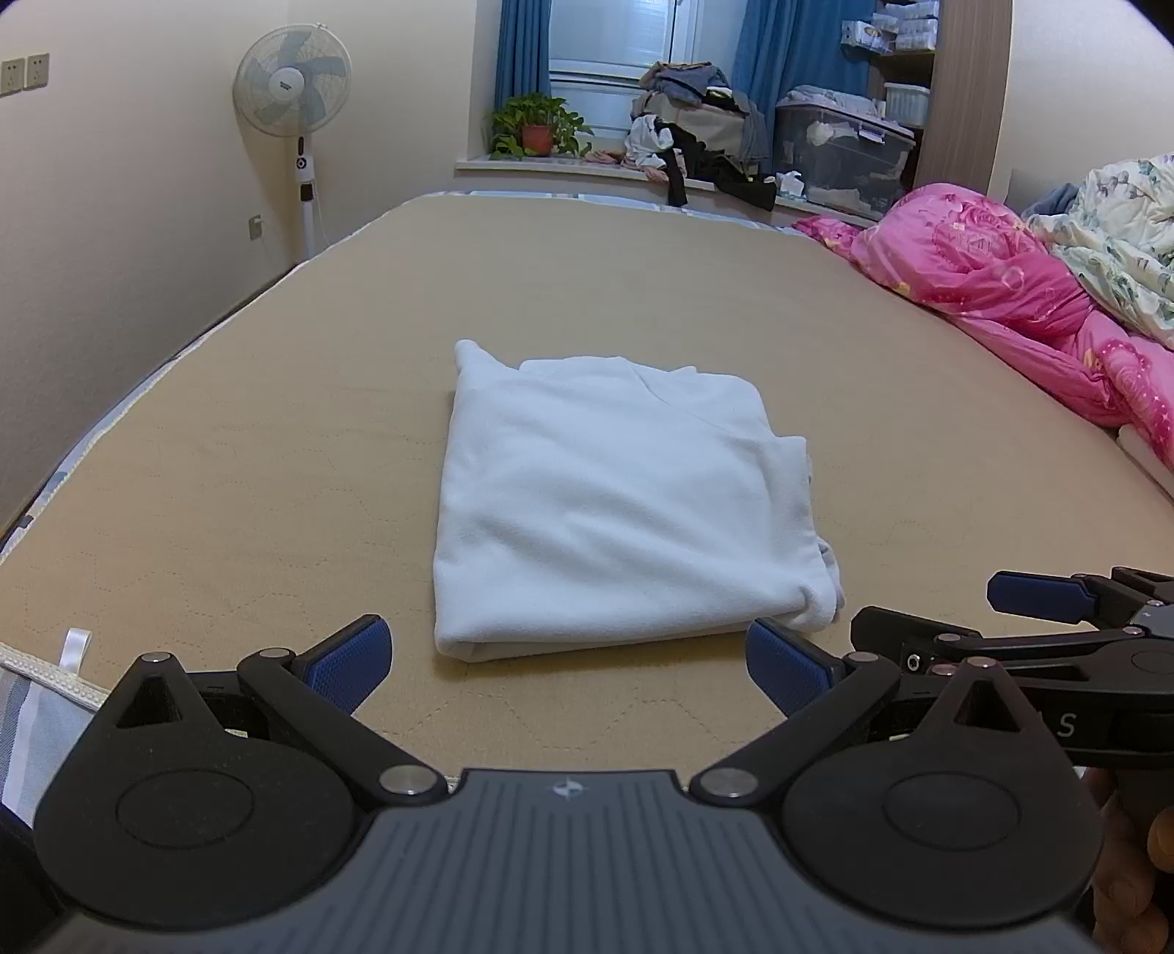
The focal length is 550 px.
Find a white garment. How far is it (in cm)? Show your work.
Location: (616, 499)
Edge pixels: (438, 501), (810, 496)
Apparent size = √((810 − 438)² + (501 − 496)²) = 372 px
Real size ≈ 22.8 cm
Distance = focal length × real size ÷ apparent size = 550 × 22.8 ÷ 372 = 33.7 cm
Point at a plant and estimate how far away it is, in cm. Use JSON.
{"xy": [538, 116], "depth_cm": 194.7}
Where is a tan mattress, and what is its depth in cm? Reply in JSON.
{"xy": [293, 440], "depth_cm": 40.8}
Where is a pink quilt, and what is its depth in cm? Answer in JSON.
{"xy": [1012, 308], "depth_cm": 84.8}
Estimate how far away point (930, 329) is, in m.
0.897
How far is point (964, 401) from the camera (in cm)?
63.1
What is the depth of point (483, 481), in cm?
31.8
